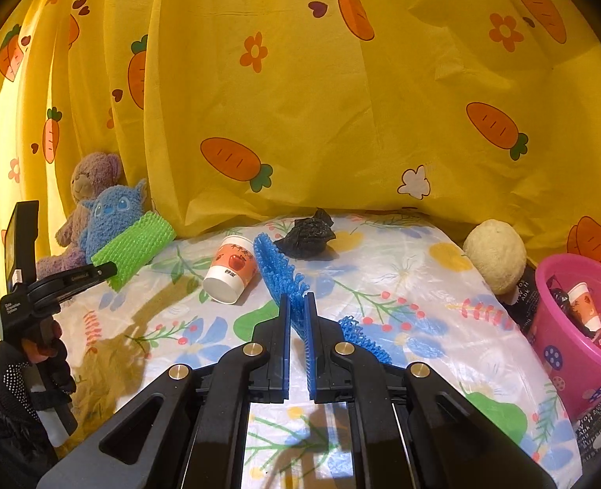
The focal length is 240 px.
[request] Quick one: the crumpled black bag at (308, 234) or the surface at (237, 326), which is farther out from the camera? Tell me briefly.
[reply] The crumpled black bag at (308, 234) is further away.
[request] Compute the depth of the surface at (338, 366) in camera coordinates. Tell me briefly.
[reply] 2.8 inches.
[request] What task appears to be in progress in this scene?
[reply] The gripper appears to be picking up a fuzzy blue item while tidying the cluttered surface.
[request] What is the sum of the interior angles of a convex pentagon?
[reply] The interior angles of a convex pentagon add up to 540 degrees.
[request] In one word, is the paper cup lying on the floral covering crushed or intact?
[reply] Intact
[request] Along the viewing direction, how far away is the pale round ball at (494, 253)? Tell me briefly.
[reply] It's roughly 12.7 inches from the lens.
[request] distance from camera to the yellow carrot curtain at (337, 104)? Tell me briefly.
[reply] Approximately 12.6 inches.
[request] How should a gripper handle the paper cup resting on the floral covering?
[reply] It should grasp the cup gently by its sides so that the thin wall does not collapse.
